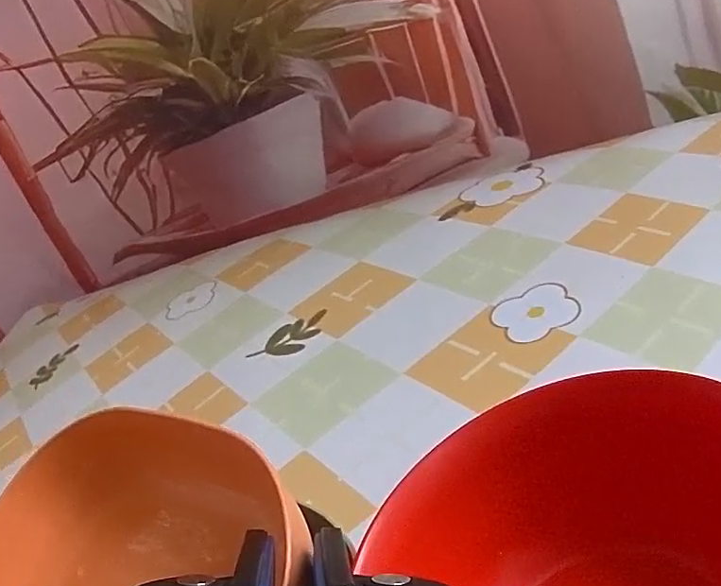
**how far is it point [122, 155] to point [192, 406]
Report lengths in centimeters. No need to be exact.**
30 centimeters

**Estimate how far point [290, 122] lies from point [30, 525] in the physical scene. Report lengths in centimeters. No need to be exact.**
44 centimeters

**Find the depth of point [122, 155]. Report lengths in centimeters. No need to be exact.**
58 centimeters

